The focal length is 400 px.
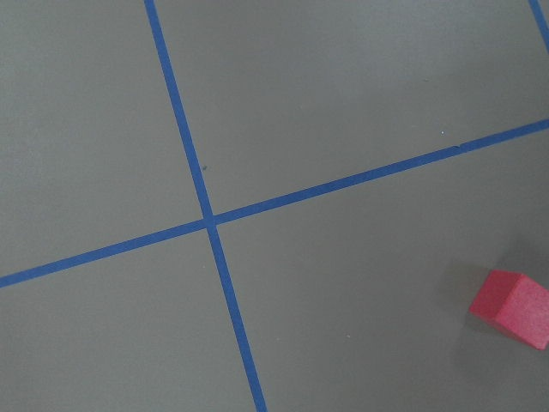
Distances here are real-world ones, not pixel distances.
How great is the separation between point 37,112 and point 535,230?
0.527m

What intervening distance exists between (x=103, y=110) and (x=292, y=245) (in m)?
0.241

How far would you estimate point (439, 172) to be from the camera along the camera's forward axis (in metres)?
0.410

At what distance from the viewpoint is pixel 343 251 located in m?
0.402

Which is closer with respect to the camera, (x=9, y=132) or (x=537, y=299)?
(x=537, y=299)

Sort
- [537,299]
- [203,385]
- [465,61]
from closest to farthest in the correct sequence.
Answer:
[537,299], [203,385], [465,61]

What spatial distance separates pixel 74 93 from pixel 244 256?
24.6 centimetres

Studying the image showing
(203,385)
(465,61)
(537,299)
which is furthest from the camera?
(465,61)

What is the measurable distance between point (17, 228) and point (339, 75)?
0.365 meters

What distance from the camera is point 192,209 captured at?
404 millimetres

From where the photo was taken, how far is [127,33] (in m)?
0.422

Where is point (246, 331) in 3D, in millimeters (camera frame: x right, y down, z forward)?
(-28, 122, 393)

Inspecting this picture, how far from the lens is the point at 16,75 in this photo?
41.7 cm

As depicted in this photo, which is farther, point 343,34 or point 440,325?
point 343,34

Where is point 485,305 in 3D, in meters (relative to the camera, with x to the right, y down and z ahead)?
(0.199, 0.092, 0.376)

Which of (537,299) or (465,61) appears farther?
(465,61)

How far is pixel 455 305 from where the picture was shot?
0.397 metres

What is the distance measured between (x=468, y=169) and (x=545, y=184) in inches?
3.21

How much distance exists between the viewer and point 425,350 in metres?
0.392

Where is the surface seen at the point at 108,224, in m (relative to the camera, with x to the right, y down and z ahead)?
(-0.168, 0.017, 0.402)

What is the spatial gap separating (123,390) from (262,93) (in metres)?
0.328

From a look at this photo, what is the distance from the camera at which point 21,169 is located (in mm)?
407

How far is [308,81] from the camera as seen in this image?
419mm
